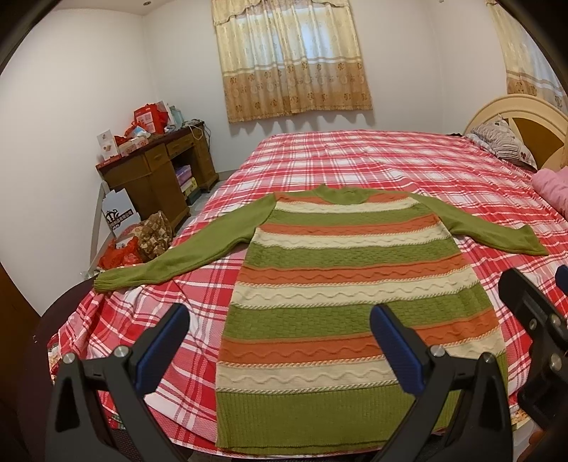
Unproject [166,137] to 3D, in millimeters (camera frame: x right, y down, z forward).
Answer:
(-944, -891, 1522)

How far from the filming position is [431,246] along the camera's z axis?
1.101 feet

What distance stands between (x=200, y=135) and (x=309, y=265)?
2.28 meters

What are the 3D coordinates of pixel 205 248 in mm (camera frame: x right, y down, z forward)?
(-147, 14, 428)

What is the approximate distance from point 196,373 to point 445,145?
154.6cm

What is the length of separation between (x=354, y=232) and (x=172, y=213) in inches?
65.08

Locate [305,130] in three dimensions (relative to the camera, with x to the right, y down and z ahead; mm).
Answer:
(308, -1205, 2130)

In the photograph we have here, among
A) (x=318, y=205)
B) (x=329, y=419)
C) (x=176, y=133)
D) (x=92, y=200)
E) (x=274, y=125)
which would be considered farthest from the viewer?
(x=274, y=125)

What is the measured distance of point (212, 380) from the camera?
236mm

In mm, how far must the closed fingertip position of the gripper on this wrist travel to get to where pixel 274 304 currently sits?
182

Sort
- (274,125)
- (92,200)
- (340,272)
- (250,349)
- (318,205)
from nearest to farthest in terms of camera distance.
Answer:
(250,349) < (340,272) < (318,205) < (92,200) < (274,125)

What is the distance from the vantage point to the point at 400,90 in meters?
1.64

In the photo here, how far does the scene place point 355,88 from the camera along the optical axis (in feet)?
5.62

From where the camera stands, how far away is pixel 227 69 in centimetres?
171.8

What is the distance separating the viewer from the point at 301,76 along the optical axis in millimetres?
1707

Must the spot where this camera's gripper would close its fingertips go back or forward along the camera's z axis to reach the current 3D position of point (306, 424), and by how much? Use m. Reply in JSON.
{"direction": "forward", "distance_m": 0.048}

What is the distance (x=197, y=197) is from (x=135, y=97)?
1.42 metres

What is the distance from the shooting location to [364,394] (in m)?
0.19

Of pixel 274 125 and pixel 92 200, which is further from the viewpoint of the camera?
pixel 274 125

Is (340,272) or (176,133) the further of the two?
(176,133)

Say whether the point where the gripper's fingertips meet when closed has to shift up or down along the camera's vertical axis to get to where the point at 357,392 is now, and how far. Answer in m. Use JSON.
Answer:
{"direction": "down", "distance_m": 0.141}

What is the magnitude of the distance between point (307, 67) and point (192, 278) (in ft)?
7.44

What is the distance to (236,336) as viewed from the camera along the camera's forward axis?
0.27 m

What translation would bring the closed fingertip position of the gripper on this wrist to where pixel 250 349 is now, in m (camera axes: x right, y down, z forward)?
(-0.034, 0.106, 0.126)

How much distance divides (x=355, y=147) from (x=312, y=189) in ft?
1.78

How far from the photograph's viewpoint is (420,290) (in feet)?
0.90

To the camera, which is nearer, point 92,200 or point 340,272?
point 340,272
